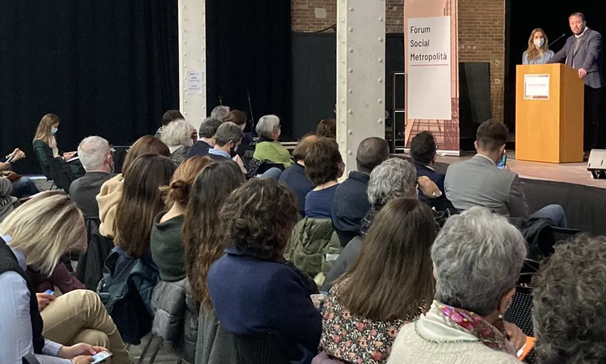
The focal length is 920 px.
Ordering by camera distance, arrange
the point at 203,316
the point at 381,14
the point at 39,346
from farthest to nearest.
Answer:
the point at 381,14 > the point at 203,316 > the point at 39,346

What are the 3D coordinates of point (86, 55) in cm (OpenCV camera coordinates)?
(-338, -196, 1412)

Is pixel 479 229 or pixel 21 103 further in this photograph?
pixel 21 103

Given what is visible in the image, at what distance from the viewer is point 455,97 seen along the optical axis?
270 inches

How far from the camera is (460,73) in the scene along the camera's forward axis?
1493 cm

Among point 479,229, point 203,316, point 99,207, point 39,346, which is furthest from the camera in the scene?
point 99,207

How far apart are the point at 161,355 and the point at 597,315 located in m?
4.08

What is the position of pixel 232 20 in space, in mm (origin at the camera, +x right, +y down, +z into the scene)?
(-1149, -2625, 14749)

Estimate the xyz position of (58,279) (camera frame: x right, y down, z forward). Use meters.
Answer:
(-1.01, 0.40, 3.77)

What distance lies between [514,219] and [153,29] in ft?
34.7

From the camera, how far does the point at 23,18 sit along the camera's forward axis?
13.7 metres

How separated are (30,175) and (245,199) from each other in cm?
1171

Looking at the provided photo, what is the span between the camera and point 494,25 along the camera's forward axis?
16.1 meters

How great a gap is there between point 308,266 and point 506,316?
1.25 m

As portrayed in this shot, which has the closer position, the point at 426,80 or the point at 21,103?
the point at 426,80

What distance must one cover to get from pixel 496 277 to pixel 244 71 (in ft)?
42.9

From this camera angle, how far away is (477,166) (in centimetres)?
538

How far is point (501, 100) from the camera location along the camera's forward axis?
16186 mm

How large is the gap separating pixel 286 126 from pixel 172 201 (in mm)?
11110

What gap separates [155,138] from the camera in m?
5.81

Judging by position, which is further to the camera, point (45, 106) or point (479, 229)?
point (45, 106)

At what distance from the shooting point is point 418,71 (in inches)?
277

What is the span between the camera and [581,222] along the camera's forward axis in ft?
24.3
